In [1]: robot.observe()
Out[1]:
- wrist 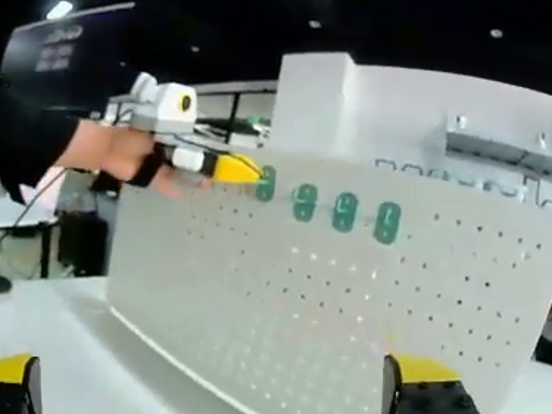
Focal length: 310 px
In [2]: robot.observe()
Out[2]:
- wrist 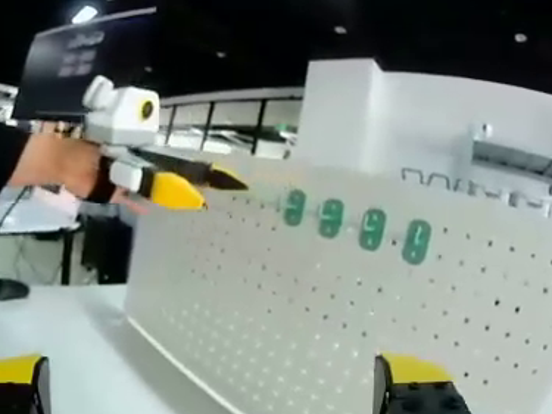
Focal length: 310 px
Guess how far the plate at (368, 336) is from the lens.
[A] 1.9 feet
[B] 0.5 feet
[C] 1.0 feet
C
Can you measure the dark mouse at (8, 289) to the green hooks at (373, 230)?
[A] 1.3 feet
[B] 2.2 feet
B
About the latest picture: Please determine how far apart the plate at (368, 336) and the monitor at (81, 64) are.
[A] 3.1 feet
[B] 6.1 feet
A
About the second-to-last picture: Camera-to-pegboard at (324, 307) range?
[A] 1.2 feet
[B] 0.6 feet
A
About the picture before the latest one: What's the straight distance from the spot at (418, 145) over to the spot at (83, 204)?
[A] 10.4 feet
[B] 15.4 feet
A
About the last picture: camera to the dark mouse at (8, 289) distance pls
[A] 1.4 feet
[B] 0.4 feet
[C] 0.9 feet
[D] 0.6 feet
A
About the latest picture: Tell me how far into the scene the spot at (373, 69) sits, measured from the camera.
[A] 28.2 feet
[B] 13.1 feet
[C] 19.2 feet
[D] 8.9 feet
D
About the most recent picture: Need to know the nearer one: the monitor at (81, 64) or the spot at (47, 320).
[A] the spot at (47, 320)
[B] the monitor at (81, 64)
A
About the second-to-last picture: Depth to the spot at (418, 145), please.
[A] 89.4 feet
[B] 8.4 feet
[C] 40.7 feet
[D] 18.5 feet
B
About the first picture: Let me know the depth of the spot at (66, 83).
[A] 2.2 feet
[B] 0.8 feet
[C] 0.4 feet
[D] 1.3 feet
A
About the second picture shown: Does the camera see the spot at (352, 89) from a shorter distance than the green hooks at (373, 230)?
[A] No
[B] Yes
A
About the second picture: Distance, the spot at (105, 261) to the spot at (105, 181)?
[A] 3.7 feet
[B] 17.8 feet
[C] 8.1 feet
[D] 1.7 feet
C
